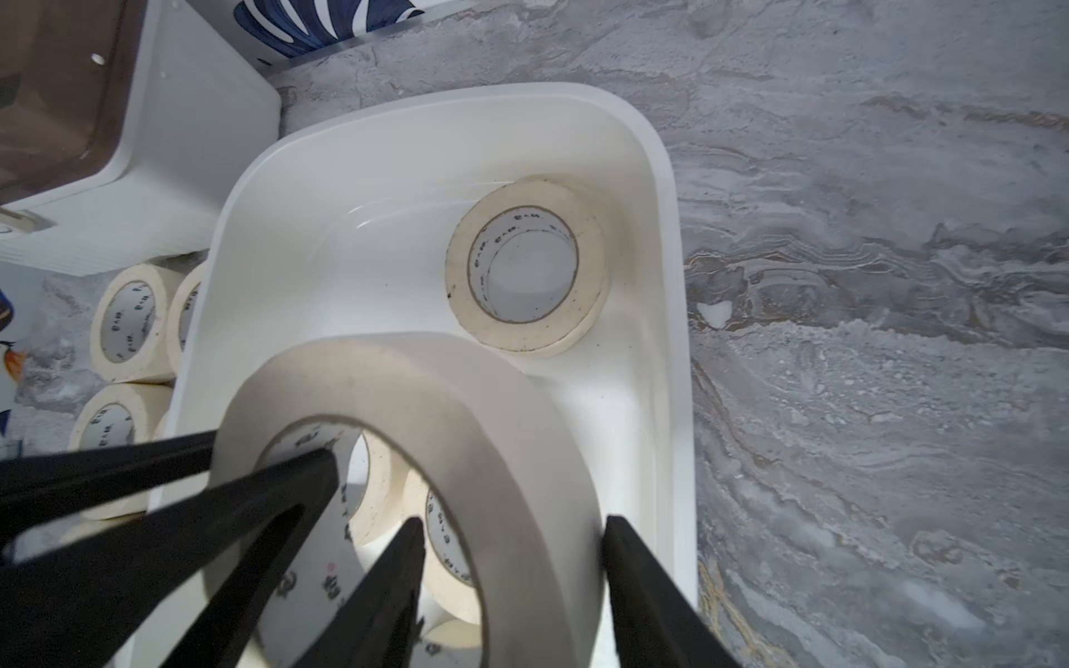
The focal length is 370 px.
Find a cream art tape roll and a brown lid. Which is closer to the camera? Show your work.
Cream art tape roll: pixel (525, 258), depth ≈ 30.7 cm
Brown lid: pixel (75, 33), depth ≈ 26.2 cm
Compare the depths: 26.2 < 30.7
Closer to the camera: brown lid
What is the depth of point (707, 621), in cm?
22.4
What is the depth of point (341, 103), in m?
0.407
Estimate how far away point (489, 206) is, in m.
0.283
